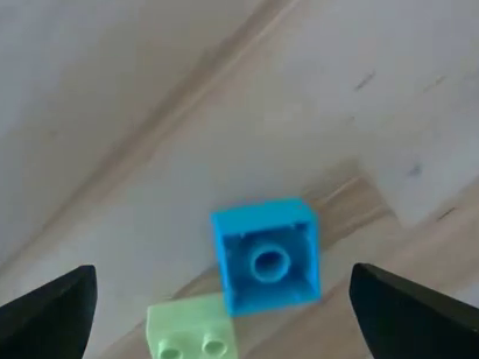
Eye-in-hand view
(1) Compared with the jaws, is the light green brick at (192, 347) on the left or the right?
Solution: Left.
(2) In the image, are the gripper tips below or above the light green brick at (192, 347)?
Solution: Above.
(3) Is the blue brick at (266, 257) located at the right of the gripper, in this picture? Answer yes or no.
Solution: Yes.
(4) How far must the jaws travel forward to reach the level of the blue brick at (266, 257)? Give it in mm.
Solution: ~19 mm.
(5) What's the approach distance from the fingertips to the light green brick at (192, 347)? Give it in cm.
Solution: ~1.6 cm.
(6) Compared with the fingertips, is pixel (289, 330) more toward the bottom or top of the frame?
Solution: Bottom.
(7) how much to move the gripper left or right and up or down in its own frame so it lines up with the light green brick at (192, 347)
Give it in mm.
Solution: Left 10 mm and down 38 mm.
